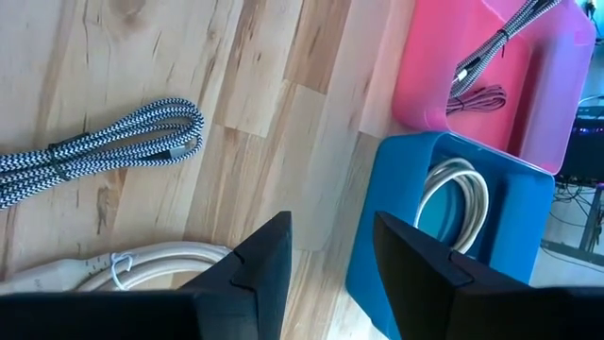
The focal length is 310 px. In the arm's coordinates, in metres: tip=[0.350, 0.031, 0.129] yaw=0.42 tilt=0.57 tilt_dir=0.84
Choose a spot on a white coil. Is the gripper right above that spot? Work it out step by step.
White coil: at (457, 204)
Where the gripper would land: (226, 171)
Gap right in the picture ≈ 0.293 m
Gap up in the picture ≈ -0.063 m
Picture right, in the arm's axes = (cos(yaw), sin(yaw)) = (cos(0.42), sin(0.42)) = (0.913, 0.408)
Picture up, in the arm's axes = (-sin(yaw), cos(yaw)) = (-0.408, 0.913)
Move = gap right × picture right + gap up × picture up = 0.293 × (0.913, 0.408) + (-0.063) × (-0.408, 0.913) = (0.293, 0.062) m
Goal = tip + move = (0.350, 0.031) + (0.293, 0.062) = (0.643, 0.093) m
Distance to move = √(0.293² + 0.062²) = 0.299 m
Lined up (within 0.02 m)? 0.299 ≥ 0.02, so no
